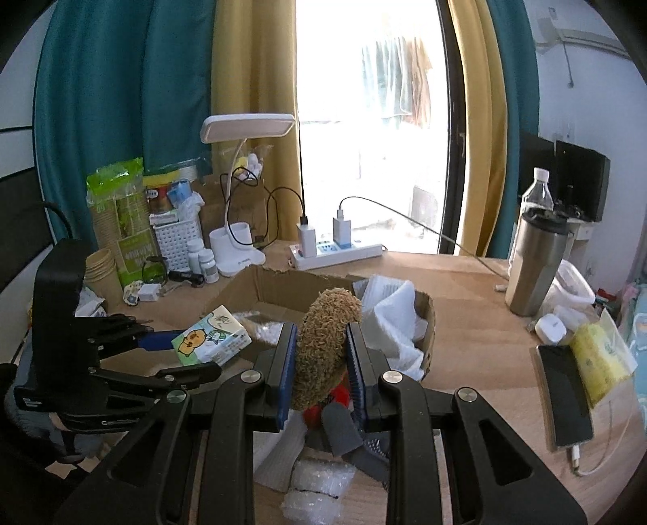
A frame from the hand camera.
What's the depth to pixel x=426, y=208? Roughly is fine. ~1.77 m.
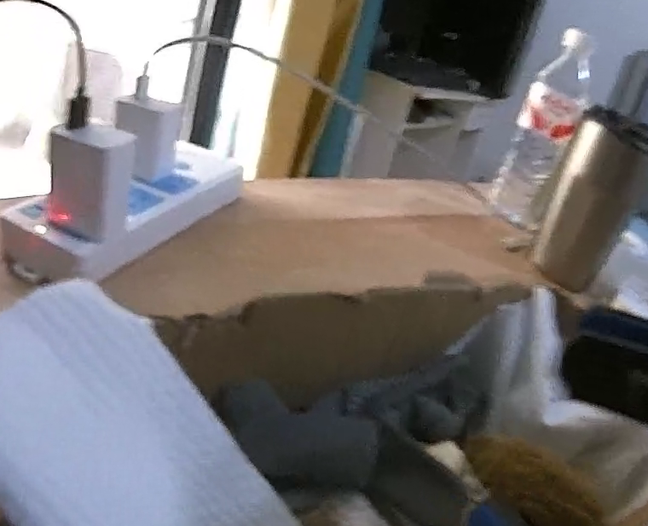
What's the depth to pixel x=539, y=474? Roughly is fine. ~0.18 m.
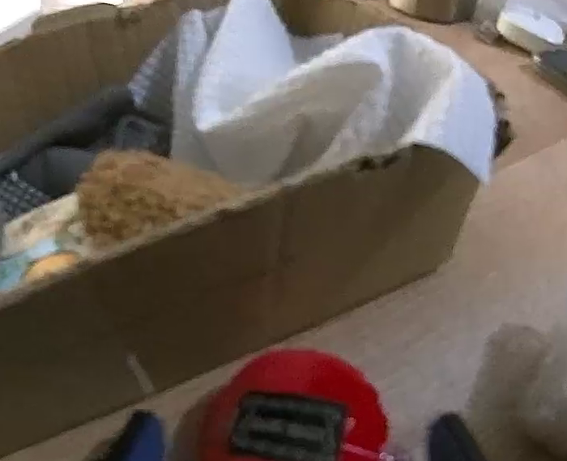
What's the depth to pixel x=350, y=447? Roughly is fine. ~0.10 m.
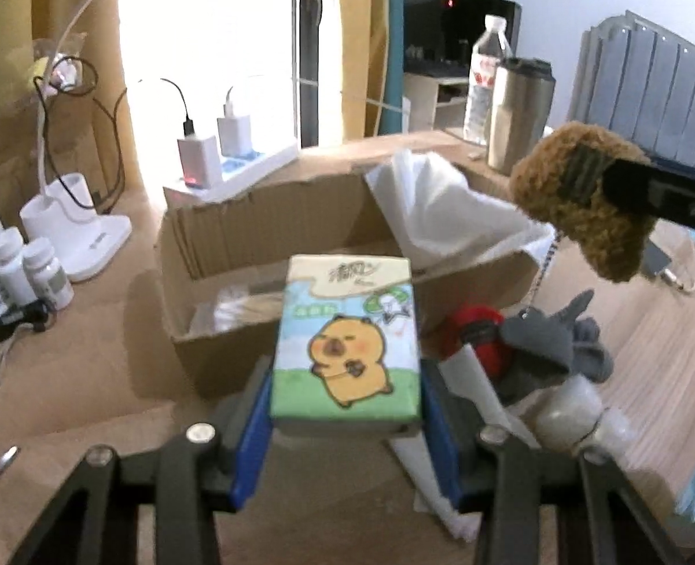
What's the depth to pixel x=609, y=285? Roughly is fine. ~0.29 m.
